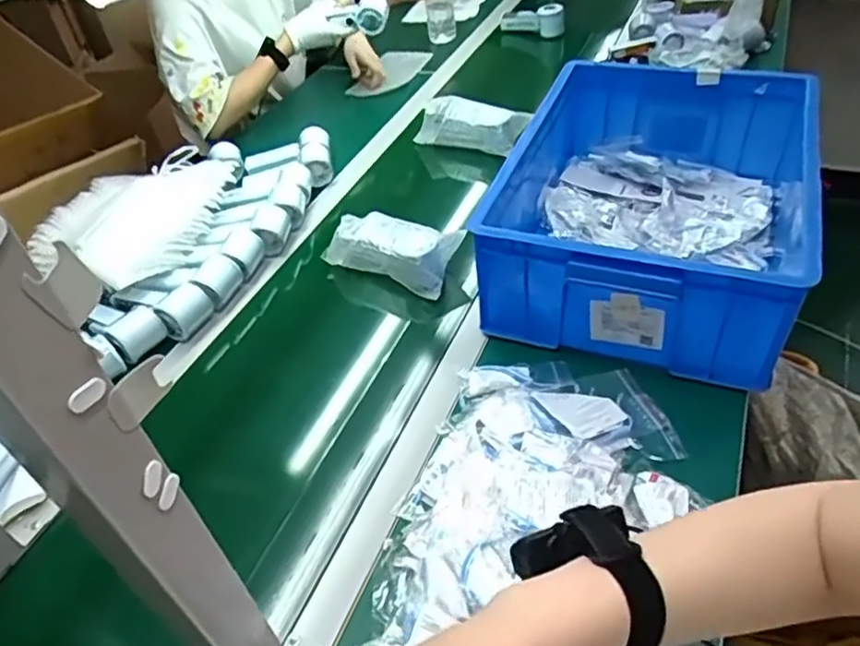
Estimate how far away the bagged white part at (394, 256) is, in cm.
91.5
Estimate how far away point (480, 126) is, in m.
1.131
